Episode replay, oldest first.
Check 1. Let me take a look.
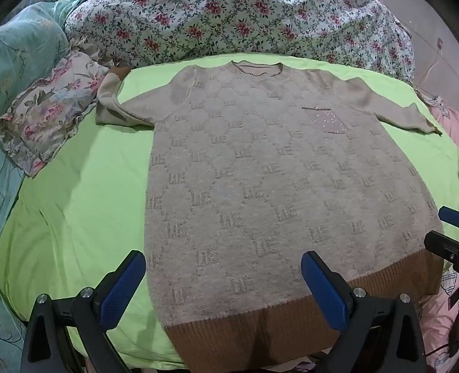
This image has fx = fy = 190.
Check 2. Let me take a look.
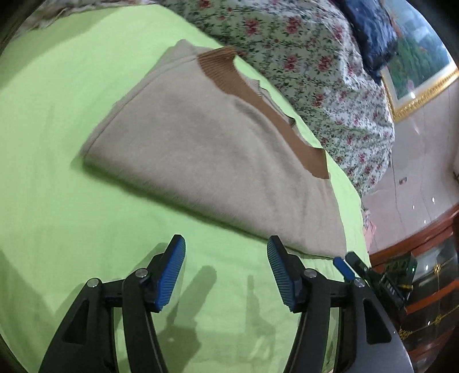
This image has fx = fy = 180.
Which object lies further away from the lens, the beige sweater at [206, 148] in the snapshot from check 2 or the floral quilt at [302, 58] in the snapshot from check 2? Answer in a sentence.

The floral quilt is more distant.

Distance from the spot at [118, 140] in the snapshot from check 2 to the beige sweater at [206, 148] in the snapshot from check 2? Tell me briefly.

Around 8.5 centimetres.

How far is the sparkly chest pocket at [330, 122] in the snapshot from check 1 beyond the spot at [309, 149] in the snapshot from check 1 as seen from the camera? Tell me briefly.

by 4.4 centimetres

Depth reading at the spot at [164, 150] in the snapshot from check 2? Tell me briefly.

Around 14.1 centimetres.

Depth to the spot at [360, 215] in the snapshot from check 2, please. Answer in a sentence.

That's 70.8 centimetres.

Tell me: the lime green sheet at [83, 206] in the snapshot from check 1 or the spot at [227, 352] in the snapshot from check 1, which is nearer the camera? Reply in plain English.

The spot at [227, 352] in the snapshot from check 1, it seems.

